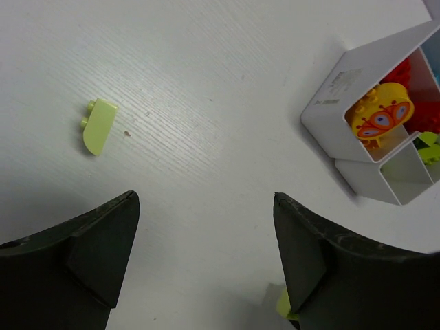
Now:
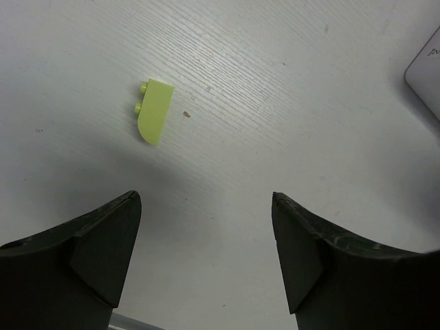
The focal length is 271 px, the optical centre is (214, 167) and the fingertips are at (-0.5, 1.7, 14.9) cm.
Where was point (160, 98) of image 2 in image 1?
[105, 116]
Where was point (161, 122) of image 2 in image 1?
[104, 136]
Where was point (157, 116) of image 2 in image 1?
[101, 131]
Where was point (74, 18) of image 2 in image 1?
[29, 41]
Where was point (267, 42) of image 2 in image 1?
[197, 81]
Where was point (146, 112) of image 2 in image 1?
[92, 126]
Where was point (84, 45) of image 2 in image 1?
[36, 65]
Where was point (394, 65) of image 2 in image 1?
[291, 109]
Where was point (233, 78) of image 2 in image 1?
[169, 106]
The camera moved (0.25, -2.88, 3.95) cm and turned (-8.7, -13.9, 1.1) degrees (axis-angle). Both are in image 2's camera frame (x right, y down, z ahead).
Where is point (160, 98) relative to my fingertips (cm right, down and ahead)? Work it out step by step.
Same point in image 1: (105, 116)
Lens distortion: small
Without the rotation = (105, 116) rotated by (8.7, 13.9, -1.1) degrees = (172, 78)
Parallax in y = 78 - 98 = -20 px
Pixels from centre = 78 - 167 = -89 px
Depth = (focal length * move down - pixels from centre * move ahead) / parallax = (271 * (-2.88) - (-89) * 3.95) / (-20) = (-780.48 - (-351.55)) / (-20) = -428.93 / (-20) = 21.4 cm
Right of the camera = (x - centre x) * depth / focal length = (160 - 214) * 21.4 / 271 = -4.3 cm
Down from the camera = (y - centre y) * depth / focal length = (98 - 167) * 21.4 / 271 = -5.4 cm
From the fingertips = (right, down, depth) - fingertips = (-4.3, -5.4, 21.4) - (-0.5, 1.7, 14.9) = (-3.8, -7.1, 6.5) cm
Between the fingers? no
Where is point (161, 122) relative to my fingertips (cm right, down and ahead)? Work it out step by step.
Same point in image 1: (104, 136)
Lens distortion: small
Without the rotation = (104, 136) rotated by (8.7, 13.9, -1.1) degrees = (172, 98)
Parallax in y = 98 - 122 = -24 px
Pixels from centre = 98 - 167 = -69 px
Depth = (focal length * move down - pixels from centre * move ahead) / parallax = (271 * (-2.88) - (-69) * 3.95) / (-24) = (-780.48 - (-272.55)) / (-24) = -507.93 / (-24) = 21.2 cm
Right of the camera = (x - centre x) * depth / focal length = (161 - 214) * 21.2 / 271 = -4.1 cm
Down from the camera = (y - centre y) * depth / focal length = (122 - 167) * 21.2 / 271 = -3.5 cm
From the fingertips = (right, down, depth) - fingertips = (-4.1, -3.5, 21.2) - (-0.5, 1.7, 14.9) = (-3.6, -5.2, 6.3) cm
Between the fingers? no
